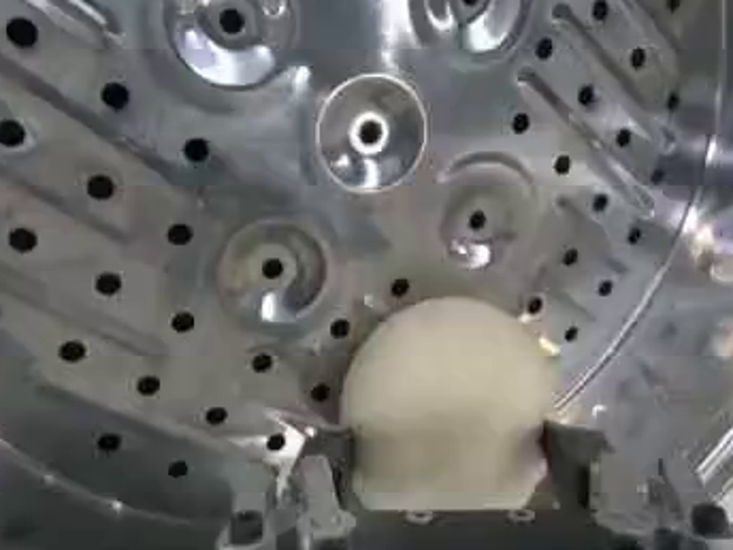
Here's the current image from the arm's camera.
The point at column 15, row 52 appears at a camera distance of 16.9 cm.
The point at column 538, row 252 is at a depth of 24.5 cm.
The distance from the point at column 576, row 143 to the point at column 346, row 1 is 9.5 cm.
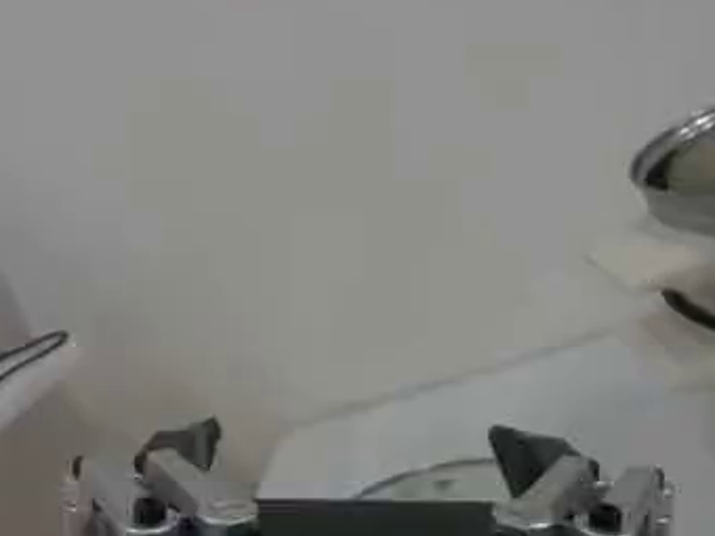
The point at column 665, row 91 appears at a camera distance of 65.9 cm.
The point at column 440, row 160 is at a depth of 70.8 cm.
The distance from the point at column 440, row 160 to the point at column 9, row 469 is 69.1 cm.
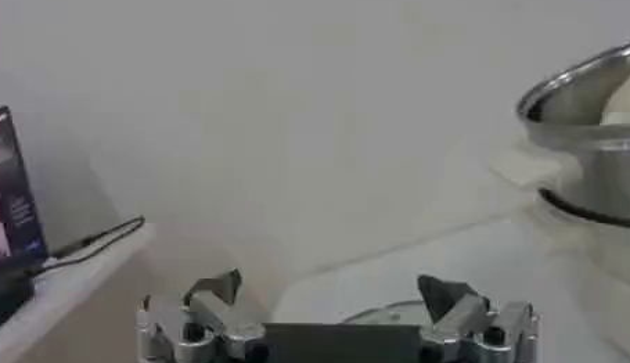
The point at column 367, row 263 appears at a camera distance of 76.4 cm.
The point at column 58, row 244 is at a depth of 88.9 cm.
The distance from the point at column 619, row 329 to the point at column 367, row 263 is 41.7 cm.
